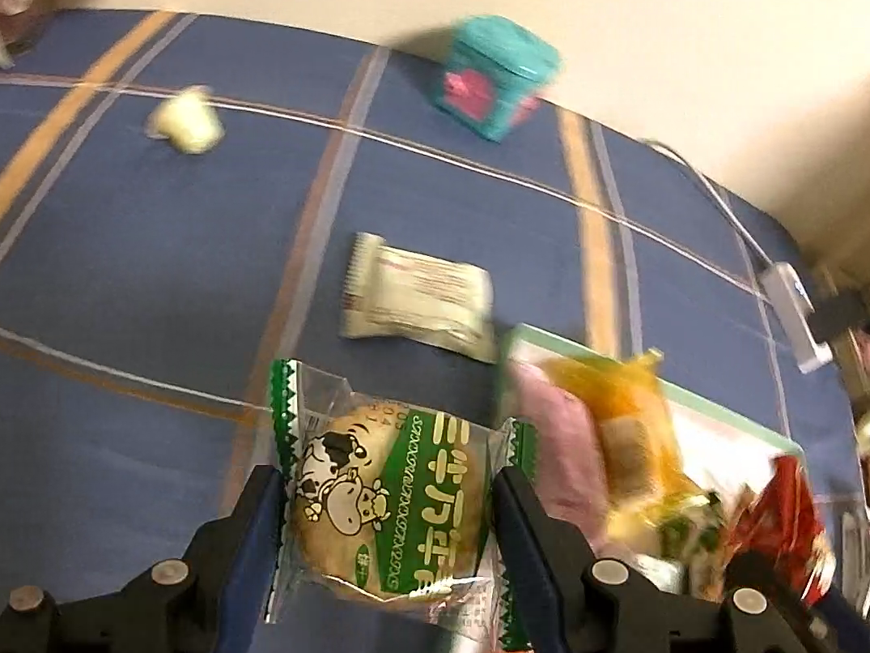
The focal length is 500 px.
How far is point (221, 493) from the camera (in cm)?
22.0
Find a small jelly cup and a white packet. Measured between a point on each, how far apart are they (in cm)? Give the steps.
Small jelly cup: pixel (184, 123), depth ≈ 28.6 cm
White packet: pixel (419, 297), depth ≈ 27.6 cm
Offset across the image ≈ 19.4 cm
Depth offset = 28.6 - 27.6 = 1.0 cm
Total distance = sqrt(offset across the image^2 + depth offset^2) = sqrt(19.4^2 + 1.0^2) = 19.4 cm
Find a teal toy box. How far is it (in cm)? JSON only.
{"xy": [496, 78], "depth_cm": 33.9}
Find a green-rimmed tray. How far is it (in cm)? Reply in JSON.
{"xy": [743, 427], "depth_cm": 29.5}
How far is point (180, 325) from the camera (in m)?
0.251
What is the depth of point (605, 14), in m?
0.359
